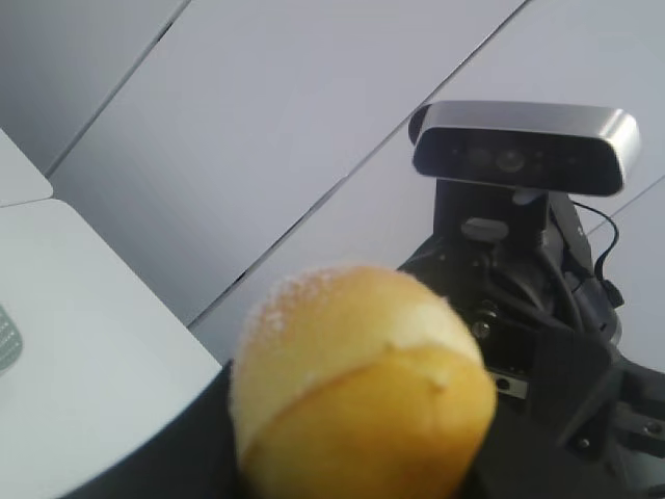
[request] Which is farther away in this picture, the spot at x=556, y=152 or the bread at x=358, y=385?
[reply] The spot at x=556, y=152
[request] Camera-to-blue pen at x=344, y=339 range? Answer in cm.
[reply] Not visible
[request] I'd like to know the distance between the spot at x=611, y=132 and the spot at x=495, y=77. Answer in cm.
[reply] 71.9 cm
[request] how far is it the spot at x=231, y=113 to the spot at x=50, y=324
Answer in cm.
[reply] 45.5 cm
